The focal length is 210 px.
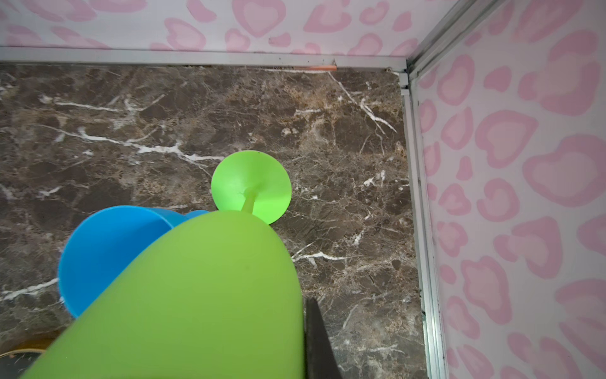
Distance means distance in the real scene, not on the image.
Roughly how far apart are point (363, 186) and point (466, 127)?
0.605ft

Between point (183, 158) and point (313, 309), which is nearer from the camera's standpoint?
point (313, 309)

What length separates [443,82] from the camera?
375 mm

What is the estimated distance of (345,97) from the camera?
36.4cm

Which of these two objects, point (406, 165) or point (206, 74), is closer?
point (206, 74)

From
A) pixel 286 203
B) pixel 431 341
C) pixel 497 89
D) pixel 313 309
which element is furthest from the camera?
pixel 431 341

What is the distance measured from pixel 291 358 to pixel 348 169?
317mm

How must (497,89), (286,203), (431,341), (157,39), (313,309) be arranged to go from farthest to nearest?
(431,341)
(157,39)
(497,89)
(286,203)
(313,309)

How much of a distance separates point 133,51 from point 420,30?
0.46 m

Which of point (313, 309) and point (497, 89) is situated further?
point (497, 89)

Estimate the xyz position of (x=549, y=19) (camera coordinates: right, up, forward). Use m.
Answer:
(0.275, 0.178, 0.235)

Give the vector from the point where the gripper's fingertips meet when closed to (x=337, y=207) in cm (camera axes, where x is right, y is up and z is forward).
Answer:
(6.1, 2.4, 25.3)

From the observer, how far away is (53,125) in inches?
11.85

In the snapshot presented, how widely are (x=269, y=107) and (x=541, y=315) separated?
450 millimetres

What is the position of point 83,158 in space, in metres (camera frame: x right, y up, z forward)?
(-0.312, 0.044, 0.303)

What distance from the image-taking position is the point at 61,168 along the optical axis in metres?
0.30

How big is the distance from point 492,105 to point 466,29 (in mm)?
114

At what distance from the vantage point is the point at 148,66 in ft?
1.07

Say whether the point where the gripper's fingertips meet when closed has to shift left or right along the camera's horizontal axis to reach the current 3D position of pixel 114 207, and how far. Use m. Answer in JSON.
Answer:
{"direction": "left", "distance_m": 0.135}

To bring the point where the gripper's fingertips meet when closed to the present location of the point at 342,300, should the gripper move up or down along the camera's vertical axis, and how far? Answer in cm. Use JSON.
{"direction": "down", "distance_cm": 11.3}

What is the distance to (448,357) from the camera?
40.2 centimetres

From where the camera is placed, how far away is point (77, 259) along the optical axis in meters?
0.16

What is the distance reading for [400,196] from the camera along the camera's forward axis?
0.36m

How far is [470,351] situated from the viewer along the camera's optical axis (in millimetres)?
359

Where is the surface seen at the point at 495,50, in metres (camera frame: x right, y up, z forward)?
(0.266, 0.180, 0.290)

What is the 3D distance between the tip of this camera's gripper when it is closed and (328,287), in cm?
26.2

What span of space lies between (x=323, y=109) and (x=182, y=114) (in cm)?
22.3
